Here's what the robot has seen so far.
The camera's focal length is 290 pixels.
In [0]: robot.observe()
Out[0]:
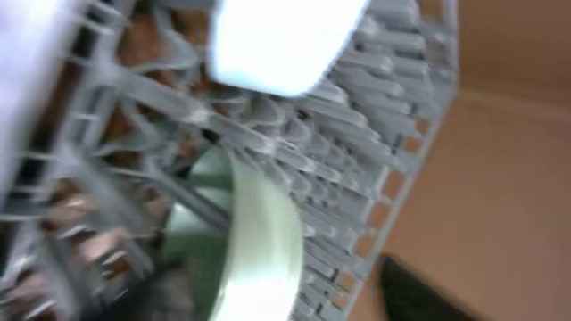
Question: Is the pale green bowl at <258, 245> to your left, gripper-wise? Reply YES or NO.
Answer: YES

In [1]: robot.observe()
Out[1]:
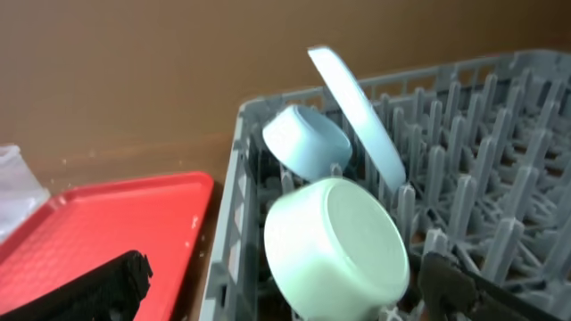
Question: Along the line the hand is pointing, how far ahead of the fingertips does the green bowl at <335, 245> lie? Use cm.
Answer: The forward offset of the green bowl at <335, 245> from the gripper's fingertips along the gripper's axis is 7.1 cm.

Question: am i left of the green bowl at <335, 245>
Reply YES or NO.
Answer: YES

